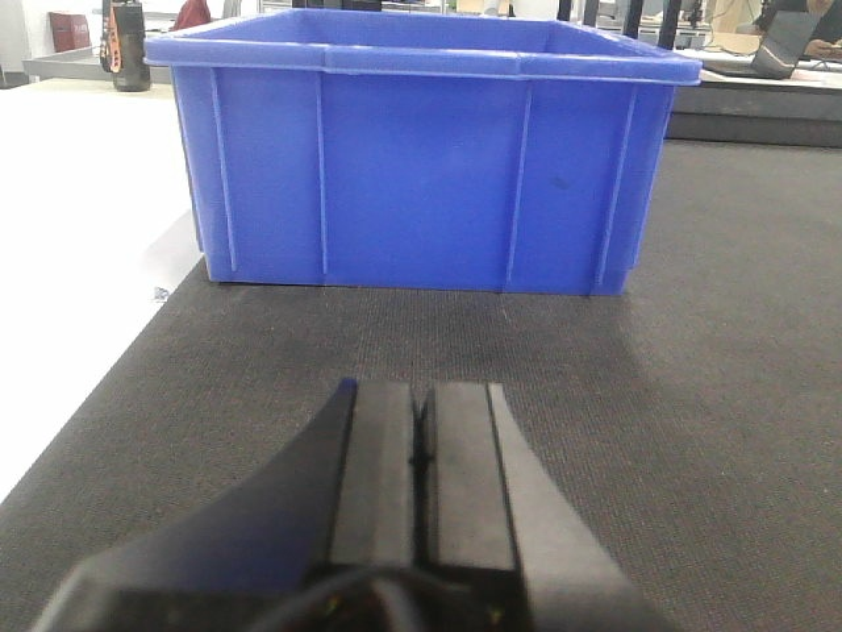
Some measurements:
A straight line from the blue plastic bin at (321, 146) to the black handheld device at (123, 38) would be 39 in long.
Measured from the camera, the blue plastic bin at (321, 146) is 17 in away.
